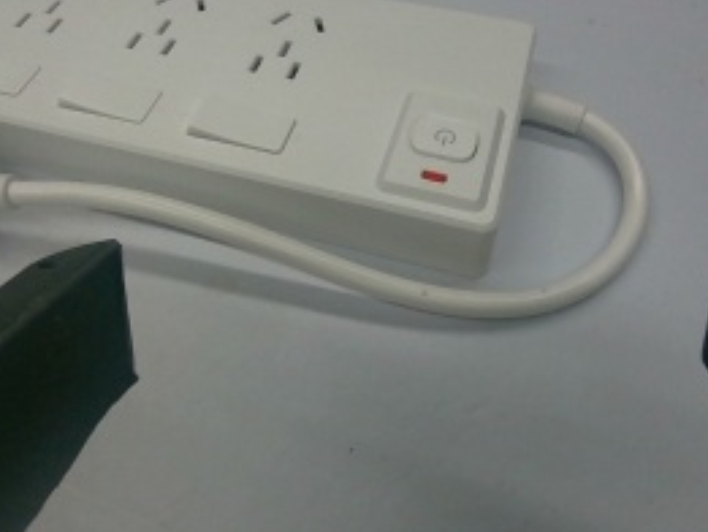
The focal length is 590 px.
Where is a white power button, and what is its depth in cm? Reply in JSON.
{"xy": [446, 139], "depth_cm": 16.6}
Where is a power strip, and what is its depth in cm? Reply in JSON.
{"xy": [307, 107], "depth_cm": 17.8}
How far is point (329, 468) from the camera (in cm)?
14.4
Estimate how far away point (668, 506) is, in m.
0.137
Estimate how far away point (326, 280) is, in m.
0.162
